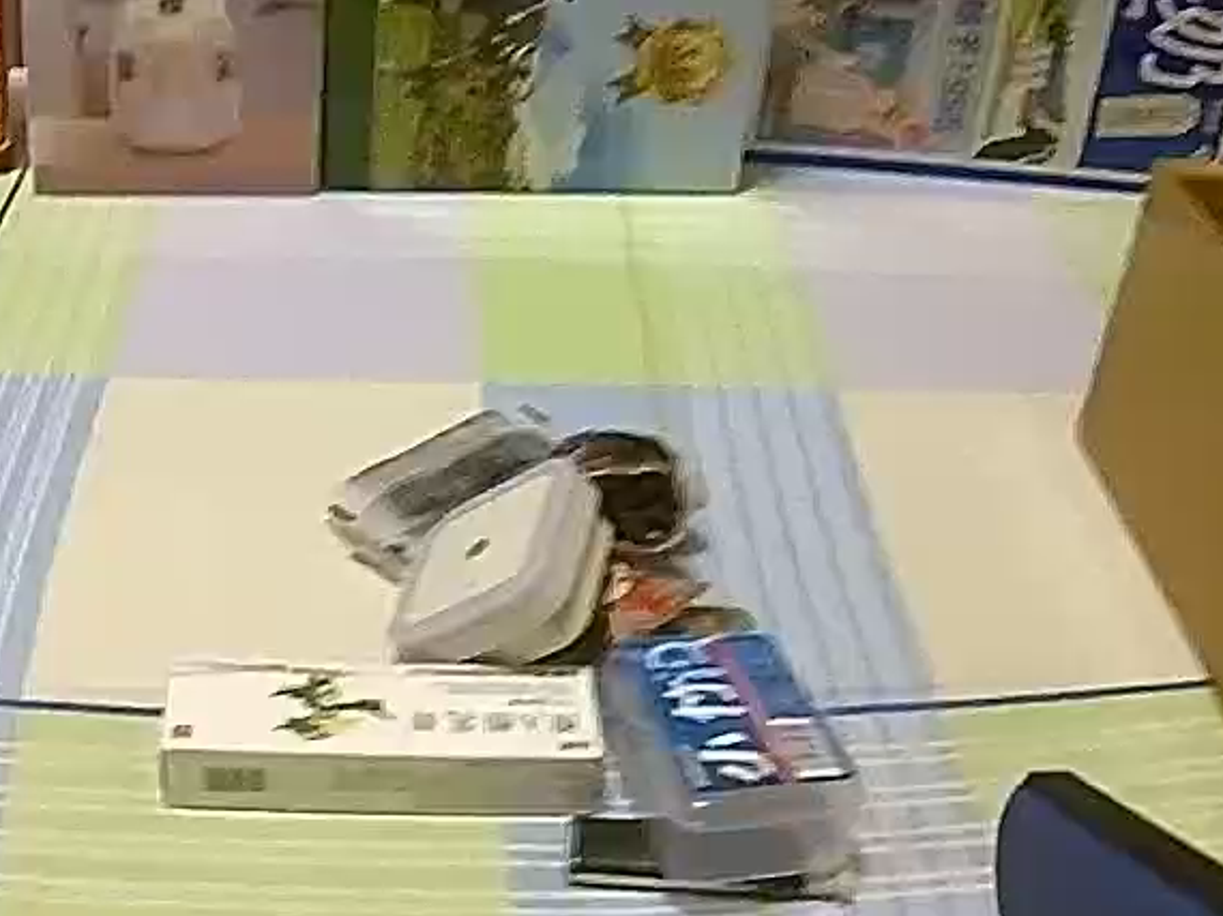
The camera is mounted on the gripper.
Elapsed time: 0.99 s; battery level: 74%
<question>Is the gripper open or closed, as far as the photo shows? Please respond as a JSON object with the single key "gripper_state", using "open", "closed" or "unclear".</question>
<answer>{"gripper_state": "unclear"}</answer>
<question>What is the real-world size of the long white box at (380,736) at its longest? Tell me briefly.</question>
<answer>My estimate is 5 inches.</answer>
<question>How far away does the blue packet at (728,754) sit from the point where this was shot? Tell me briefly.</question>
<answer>Looks like 17 inches.</answer>
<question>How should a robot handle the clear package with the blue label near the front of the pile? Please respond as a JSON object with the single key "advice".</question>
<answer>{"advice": "Grip it gently by its opposite sides and lift it slowly, as it lies against other items and its clear packaging could be crushed."}</answer>
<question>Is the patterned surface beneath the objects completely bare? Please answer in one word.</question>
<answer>No</answer>
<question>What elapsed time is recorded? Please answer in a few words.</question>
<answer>0.99 s</answer>
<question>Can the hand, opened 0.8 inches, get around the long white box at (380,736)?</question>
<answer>No</answer>
